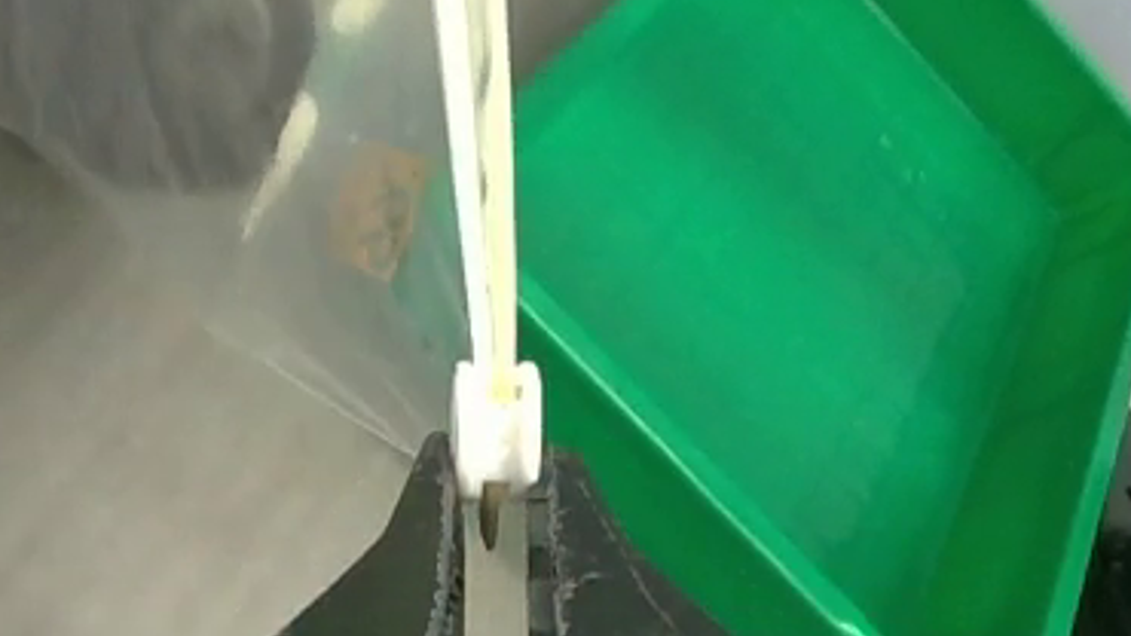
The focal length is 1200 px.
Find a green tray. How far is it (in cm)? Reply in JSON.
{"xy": [845, 218], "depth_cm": 51.3}
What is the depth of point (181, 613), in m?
0.297
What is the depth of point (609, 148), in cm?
45.0
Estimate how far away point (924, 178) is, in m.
0.560
